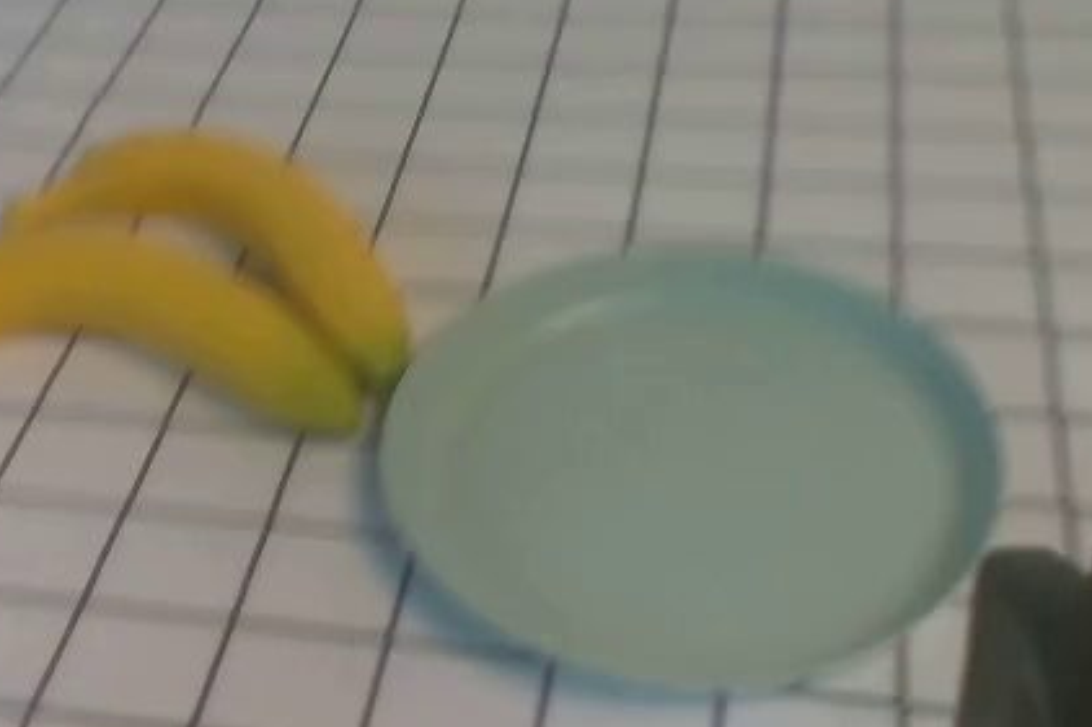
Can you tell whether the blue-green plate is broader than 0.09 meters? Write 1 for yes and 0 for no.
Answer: 1
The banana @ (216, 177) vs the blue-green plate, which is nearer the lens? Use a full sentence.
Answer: Of the banana @ (216, 177) and the blue-green plate, nearest the camera position is the blue-green plate.
